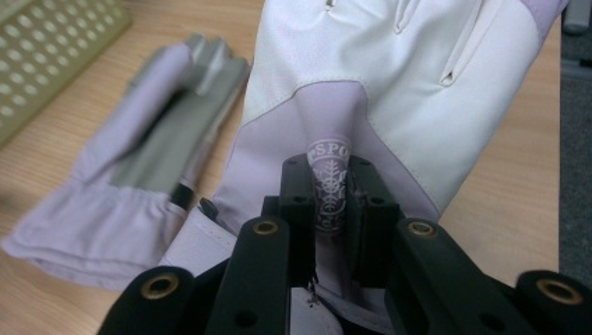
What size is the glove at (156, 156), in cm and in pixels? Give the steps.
Actual span ≈ 22.5 cm
Opposite edges: (60, 276), (235, 58)
Span in pixels = √((235 − 60)² + (276 − 58)²) = 280 px
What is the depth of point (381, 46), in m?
0.123
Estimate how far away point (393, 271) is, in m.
0.074
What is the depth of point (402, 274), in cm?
7.0
